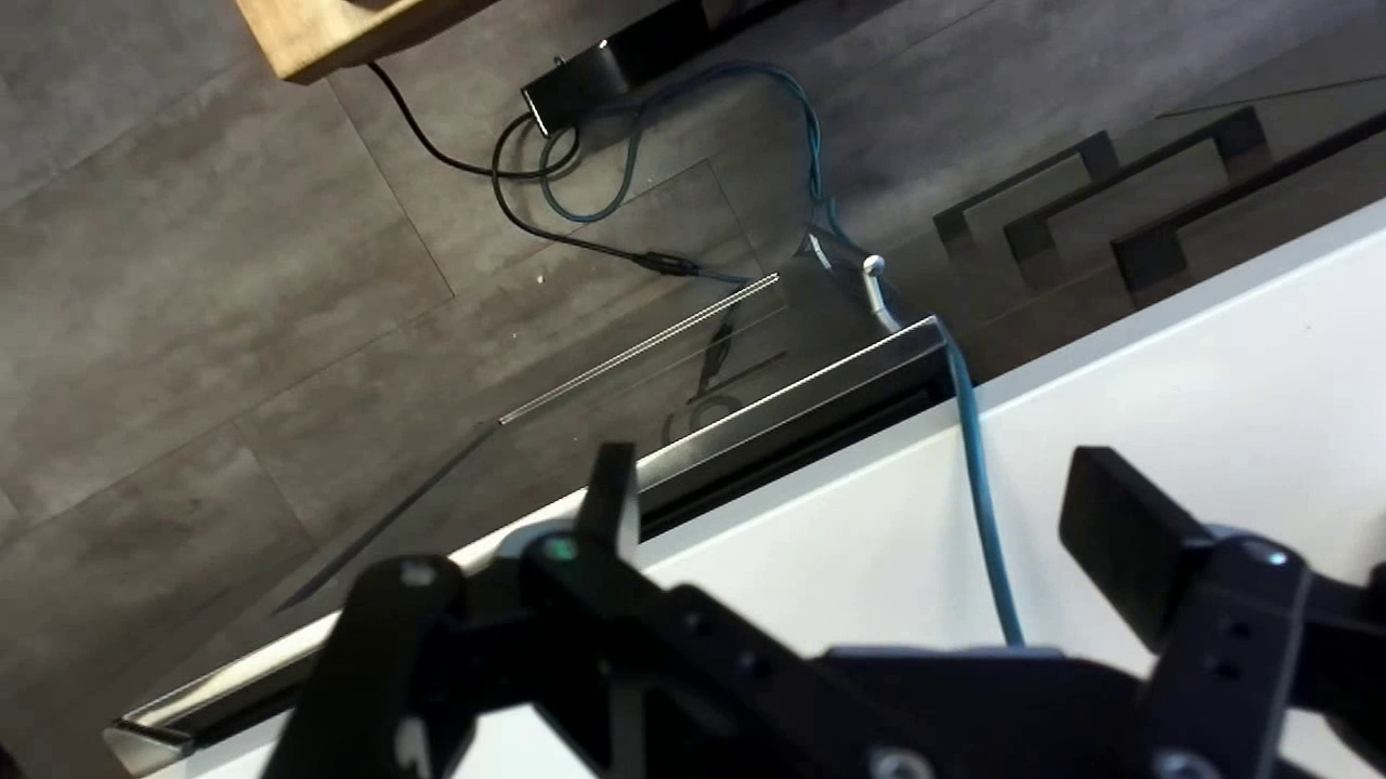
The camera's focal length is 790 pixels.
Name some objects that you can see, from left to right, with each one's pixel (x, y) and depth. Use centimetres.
- black power adapter: [650, 48], 109.7 cm
- black power cable: [656, 262], 126.8 cm

